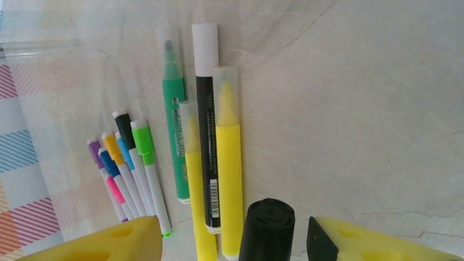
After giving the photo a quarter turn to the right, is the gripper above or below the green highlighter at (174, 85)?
below
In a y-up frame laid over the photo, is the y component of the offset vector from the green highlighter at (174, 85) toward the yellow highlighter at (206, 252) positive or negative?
negative
